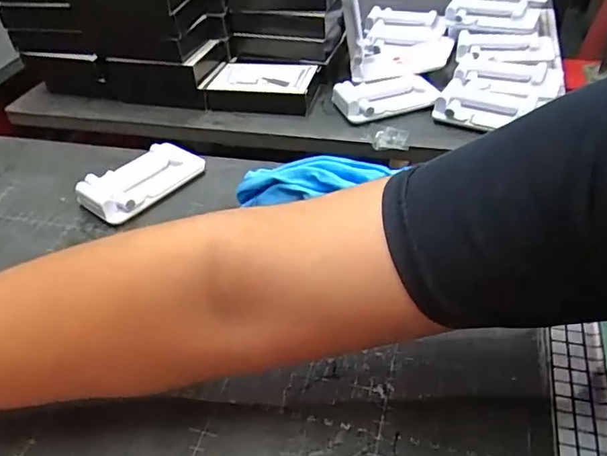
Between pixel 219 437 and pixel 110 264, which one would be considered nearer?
pixel 110 264

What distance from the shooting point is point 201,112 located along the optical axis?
593mm

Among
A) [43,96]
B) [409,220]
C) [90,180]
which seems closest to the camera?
[409,220]

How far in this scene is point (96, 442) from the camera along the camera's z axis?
0.309m

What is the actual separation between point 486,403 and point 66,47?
0.572 meters

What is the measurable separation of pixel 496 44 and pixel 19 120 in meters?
0.592

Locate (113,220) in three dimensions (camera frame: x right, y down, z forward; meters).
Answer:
(-0.166, -0.006, 0.456)

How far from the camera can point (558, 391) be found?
0.309 m

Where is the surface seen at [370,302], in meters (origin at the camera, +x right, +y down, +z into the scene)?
(0.031, 0.035, 0.244)

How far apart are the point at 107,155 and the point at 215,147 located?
114 millimetres

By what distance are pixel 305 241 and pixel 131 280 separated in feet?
0.285

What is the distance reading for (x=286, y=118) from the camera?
571 millimetres

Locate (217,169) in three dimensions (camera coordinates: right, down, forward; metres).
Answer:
(-0.084, -0.057, 0.511)

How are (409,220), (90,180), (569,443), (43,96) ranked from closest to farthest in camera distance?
(409,220), (569,443), (90,180), (43,96)

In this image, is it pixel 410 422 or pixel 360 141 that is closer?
pixel 410 422

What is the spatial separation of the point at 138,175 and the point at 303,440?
29.7 cm

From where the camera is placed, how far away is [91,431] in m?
0.314

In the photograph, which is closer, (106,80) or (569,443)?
(569,443)

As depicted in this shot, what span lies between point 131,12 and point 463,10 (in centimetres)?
40.0

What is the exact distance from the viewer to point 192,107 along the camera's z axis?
1.995 feet

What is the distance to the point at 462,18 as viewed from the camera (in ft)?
2.143

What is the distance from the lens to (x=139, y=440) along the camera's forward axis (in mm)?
307

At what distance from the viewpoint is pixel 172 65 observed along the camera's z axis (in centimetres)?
57.2
